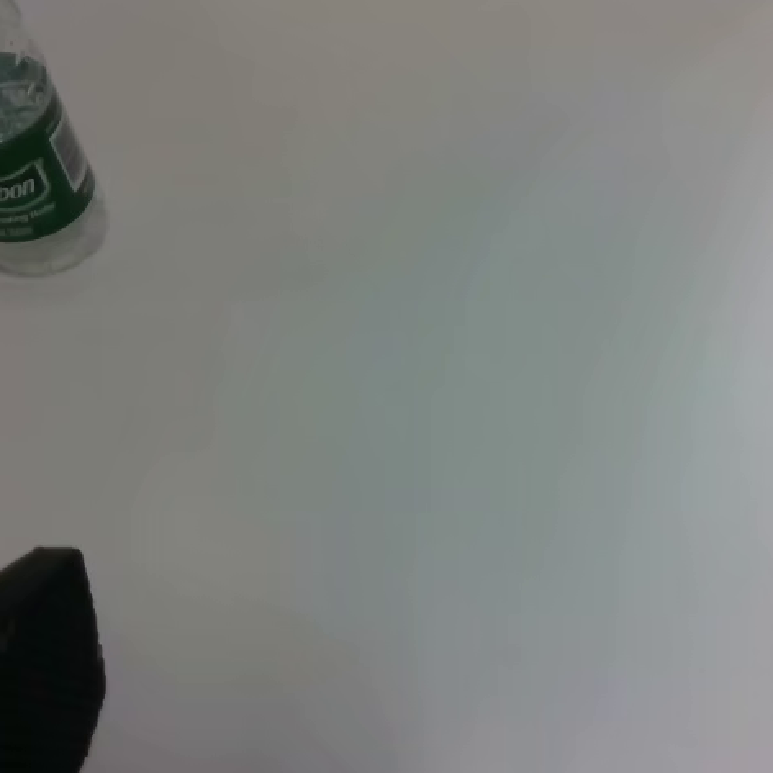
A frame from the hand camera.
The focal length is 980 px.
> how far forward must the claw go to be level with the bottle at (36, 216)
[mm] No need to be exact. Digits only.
261
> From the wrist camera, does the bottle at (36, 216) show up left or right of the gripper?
left
